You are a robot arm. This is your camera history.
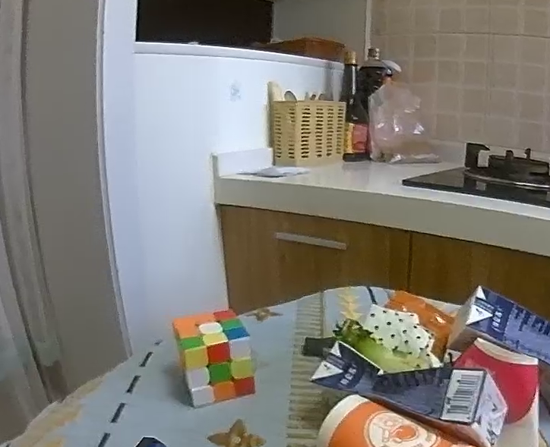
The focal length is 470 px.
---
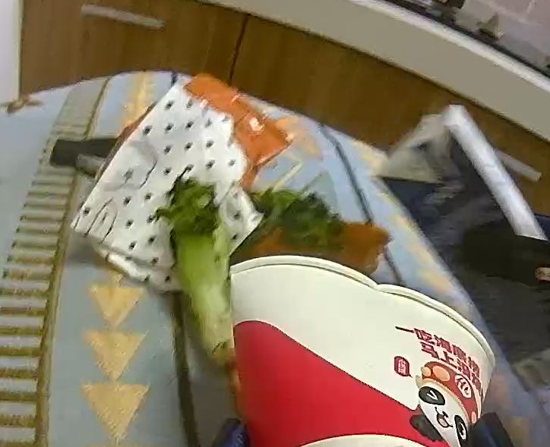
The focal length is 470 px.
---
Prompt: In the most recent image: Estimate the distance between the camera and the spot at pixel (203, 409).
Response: 17.7 centimeters

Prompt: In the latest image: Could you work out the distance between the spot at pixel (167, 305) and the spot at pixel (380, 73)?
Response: 36.6 centimeters

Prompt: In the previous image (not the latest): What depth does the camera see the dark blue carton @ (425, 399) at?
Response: 25.8 centimeters

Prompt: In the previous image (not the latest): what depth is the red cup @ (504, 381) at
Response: 26.7 centimeters

